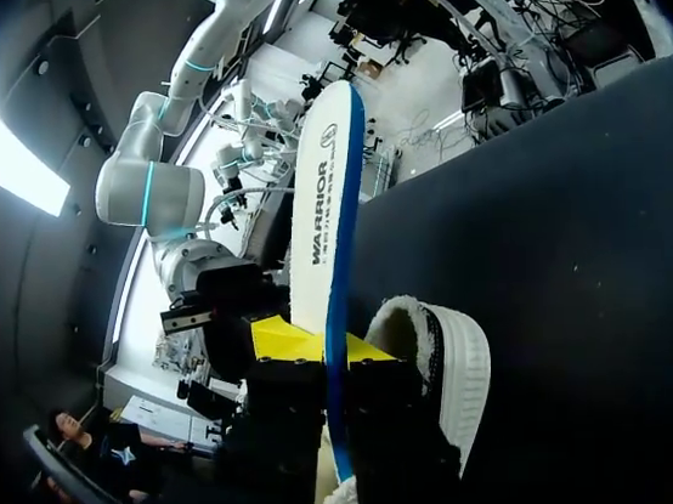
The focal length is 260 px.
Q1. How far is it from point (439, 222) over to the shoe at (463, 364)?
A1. Roughly 133 millimeters.

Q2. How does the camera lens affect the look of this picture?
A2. Wide-angle, fisheye-like distortion

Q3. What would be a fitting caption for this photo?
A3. Robot gripper handling an insole beside a shoe

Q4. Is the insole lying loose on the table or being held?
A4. It is being held between the gripper's yellow fingers.

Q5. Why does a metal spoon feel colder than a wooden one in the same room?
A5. Metal conducts heat away from your hand faster than wood does.

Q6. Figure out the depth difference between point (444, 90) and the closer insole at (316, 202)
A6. Roughly 1528 millimeters.

